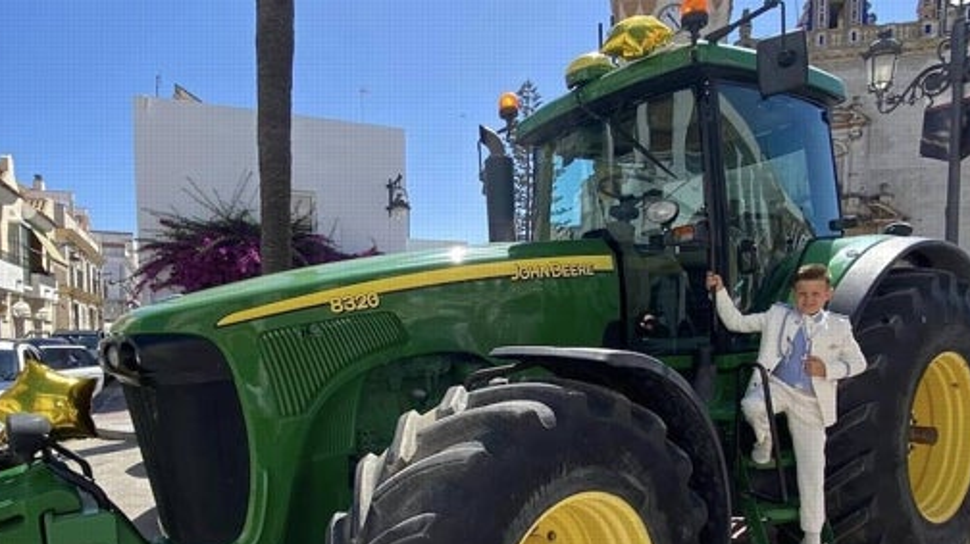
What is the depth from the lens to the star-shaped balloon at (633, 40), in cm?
361.1
